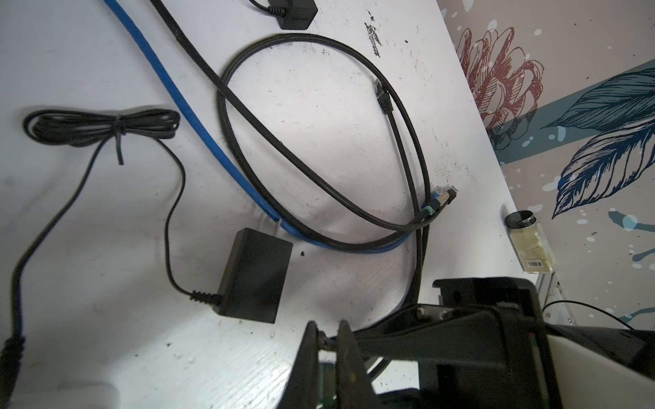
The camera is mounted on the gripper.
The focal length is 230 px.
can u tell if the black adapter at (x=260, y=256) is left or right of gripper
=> Left.
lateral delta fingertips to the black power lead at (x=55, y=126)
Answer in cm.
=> Left by 13.6cm.
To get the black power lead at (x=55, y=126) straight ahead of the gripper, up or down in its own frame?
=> Up.
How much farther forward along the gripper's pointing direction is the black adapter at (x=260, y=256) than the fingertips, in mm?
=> 54mm.
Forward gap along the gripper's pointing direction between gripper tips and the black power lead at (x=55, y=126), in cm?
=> 6.0cm.
